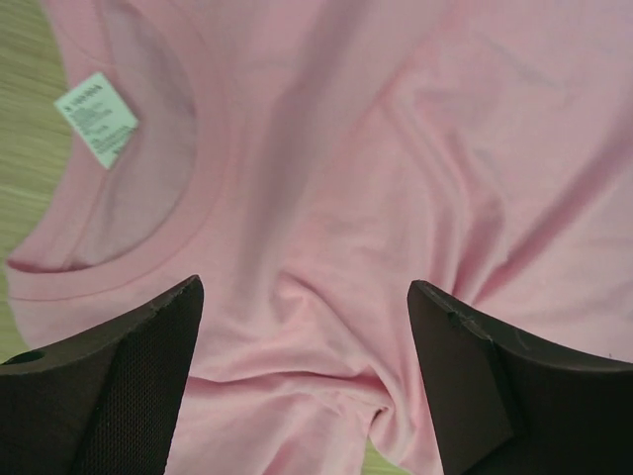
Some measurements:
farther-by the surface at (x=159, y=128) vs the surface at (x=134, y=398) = 128 mm
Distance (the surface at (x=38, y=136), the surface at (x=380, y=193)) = 200 mm
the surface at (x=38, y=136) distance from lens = 209 mm
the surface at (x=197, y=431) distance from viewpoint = 278 mm
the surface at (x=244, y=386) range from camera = 275 mm
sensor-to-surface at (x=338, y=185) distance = 246 mm
